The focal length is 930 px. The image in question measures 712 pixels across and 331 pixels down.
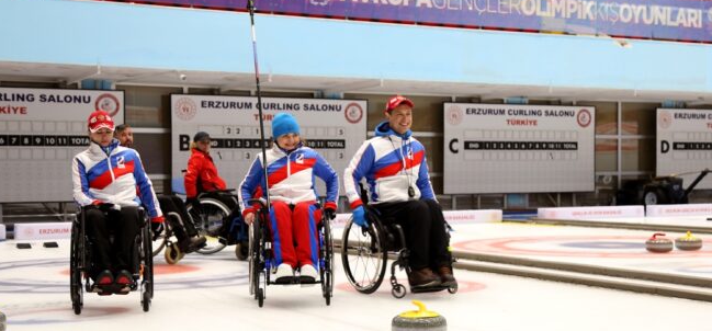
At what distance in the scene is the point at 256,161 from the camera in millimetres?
5490

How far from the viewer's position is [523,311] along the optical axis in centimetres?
485

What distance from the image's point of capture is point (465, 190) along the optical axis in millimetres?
15327

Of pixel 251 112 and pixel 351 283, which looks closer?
pixel 351 283

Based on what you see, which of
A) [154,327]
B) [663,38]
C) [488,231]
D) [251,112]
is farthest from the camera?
[663,38]

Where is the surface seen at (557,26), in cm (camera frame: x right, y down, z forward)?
(333, -229, 1533)

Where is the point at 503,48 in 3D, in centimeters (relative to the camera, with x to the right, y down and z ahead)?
(223, -177, 1408)

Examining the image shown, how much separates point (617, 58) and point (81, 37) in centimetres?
842

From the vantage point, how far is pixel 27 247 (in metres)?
9.11

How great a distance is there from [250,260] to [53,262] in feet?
10.2

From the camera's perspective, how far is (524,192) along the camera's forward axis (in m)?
15.8

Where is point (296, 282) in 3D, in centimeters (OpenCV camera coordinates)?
(-33, 64, 510)

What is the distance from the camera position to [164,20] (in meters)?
11.8

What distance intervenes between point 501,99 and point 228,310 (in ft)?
38.1

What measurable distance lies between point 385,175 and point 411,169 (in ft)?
0.58

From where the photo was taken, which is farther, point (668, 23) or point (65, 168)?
point (668, 23)

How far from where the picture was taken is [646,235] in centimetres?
1006

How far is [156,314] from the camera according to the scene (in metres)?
4.89

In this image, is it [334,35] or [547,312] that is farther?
[334,35]

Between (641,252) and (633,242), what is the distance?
3.90 ft

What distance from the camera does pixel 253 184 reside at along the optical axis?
5.56 metres

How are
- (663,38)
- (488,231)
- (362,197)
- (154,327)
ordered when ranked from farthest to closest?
(663,38)
(488,231)
(362,197)
(154,327)

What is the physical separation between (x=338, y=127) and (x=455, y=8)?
2.62 metres
